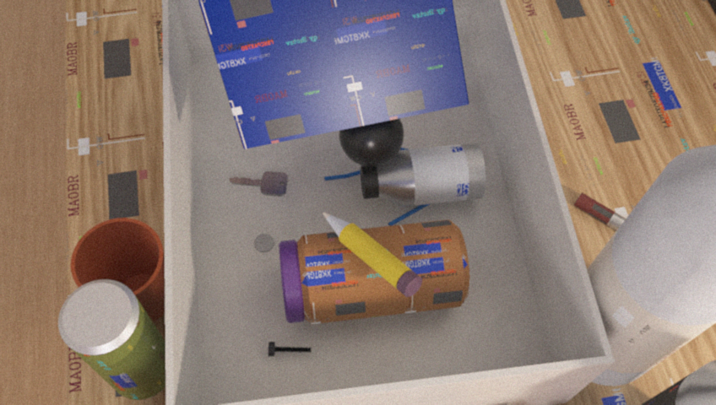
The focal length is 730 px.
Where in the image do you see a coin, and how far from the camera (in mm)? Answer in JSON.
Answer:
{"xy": [263, 243], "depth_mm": 658}

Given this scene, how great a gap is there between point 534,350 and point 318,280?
0.198m

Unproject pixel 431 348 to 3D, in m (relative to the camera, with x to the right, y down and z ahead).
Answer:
(0.062, 0.123, 0.618)

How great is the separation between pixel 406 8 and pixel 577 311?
0.257 m

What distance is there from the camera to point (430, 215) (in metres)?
0.678

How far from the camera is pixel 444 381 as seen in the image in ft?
1.598

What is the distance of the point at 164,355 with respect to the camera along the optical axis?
1.858ft

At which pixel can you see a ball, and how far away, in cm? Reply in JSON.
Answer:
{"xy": [372, 143], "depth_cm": 61.3}

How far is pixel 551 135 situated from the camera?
0.728 m

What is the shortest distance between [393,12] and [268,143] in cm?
14.3

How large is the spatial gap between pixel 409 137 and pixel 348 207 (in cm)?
9.8

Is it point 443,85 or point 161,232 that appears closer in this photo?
point 443,85

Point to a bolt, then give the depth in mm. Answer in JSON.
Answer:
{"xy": [286, 349], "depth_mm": 606}

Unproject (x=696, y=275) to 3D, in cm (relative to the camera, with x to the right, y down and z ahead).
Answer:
(19.3, 4.2, 41.9)

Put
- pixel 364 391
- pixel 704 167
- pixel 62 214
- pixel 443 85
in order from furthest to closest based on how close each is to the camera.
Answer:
pixel 62 214 > pixel 443 85 > pixel 364 391 > pixel 704 167

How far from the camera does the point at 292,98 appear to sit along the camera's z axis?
1.871 ft

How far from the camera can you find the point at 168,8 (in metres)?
0.637

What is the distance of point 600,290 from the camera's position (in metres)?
0.518

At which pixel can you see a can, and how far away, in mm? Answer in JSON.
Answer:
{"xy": [115, 337], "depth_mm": 481}

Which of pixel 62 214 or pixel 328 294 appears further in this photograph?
pixel 62 214

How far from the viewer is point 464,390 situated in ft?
1.679
